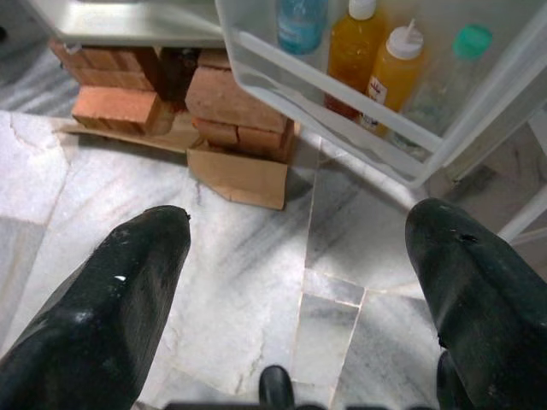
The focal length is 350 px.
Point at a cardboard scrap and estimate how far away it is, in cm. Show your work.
Pixel: (240, 174)
Opposite edges: (187, 160), (286, 191)
Span in the image = sqrt((286 - 187)^2 + (191 - 160)^2) = 104 px
Real span ≈ 24.0 cm
Depth = focal length * real span / span in the image = 350 * 24.0 / 104 = 80.8 cm
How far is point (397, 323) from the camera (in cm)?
70.3
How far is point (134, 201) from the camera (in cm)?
83.7
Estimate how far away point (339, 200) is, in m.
0.798
